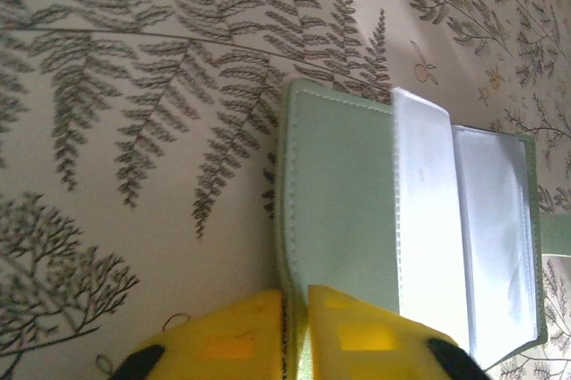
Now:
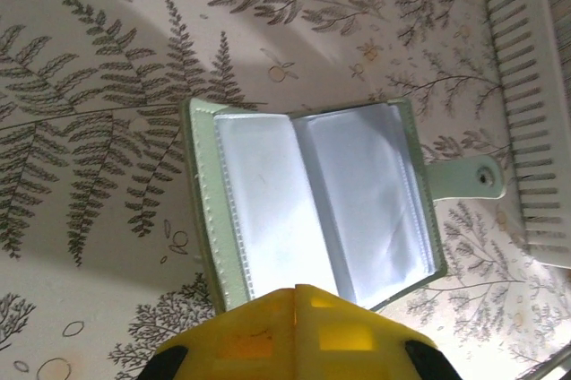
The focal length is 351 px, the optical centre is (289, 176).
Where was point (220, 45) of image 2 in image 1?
[378, 23]
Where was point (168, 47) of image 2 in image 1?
[333, 5]
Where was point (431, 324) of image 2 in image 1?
out of view
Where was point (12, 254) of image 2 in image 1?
[126, 201]
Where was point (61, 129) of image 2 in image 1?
[214, 57]
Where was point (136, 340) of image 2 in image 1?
hidden
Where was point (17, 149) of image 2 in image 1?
[162, 65]
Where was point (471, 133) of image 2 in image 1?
[562, 191]
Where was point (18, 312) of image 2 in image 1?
[117, 283]
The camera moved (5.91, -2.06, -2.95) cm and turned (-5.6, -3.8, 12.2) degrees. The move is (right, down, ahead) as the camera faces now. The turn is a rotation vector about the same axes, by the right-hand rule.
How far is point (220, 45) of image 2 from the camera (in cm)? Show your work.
In image 1: (378, 23)
Lens distortion: small
With the camera's turn undone = (378, 23) rotated by (5.6, 3.8, -12.2) degrees = (368, -42)
Shift in x = 368 − 220 = 148 px
Pixels from centre = 368 − 289 = 79 px
Depth = (focal length × move right − pixels from centre × move ahead) ÷ shift = (351 × 5.91 − 79 × (-2.95)) ÷ 148 = (2074.41 − (-233.05)) ÷ 148 = 2307.46 ÷ 148 = 15.6 cm
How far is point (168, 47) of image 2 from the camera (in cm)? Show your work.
In image 1: (333, 5)
Lens distortion: small
With the camera's turn undone = (333, 5) rotated by (5.6, 3.8, -12.2) degrees = (316, -49)
Shift in x = 316 − 168 = 148 px
Pixels from centre = 316 − 289 = 27 px
Depth = (focal length × move right − pixels from centre × move ahead) ÷ shift = (351 × 5.91 − 27 × (-2.95)) ÷ 148 = (2074.41 − (-79.65)) ÷ 148 = 2154.06 ÷ 148 = 14.6 cm
